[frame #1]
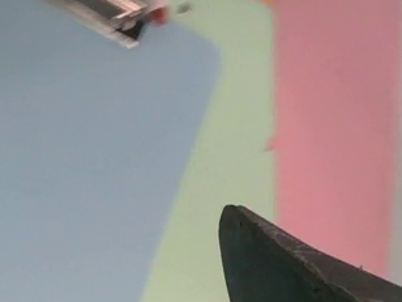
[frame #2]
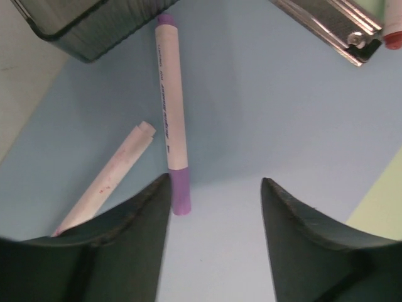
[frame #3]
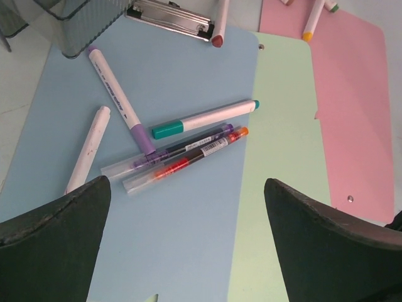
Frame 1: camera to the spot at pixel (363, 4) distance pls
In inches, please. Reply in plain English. Maybe 19.8 inches.
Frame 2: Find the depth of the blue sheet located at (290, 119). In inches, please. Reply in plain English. I'd estimate 7.0 inches.
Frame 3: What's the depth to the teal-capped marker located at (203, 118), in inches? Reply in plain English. The teal-capped marker located at (203, 118) sits about 11.0 inches away.
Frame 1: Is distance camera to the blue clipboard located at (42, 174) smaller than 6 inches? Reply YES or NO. NO
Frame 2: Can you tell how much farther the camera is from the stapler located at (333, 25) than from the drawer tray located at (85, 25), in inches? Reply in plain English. 1.8 inches behind.
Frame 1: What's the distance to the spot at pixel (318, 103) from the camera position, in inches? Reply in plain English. 17.7 inches.
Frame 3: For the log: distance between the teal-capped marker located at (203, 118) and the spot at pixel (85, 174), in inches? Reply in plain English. That's roughly 5.0 inches.
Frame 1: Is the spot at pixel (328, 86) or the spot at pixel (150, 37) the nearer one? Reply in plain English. Should be the spot at pixel (150, 37).
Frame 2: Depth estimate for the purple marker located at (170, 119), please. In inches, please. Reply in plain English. 6.7 inches.
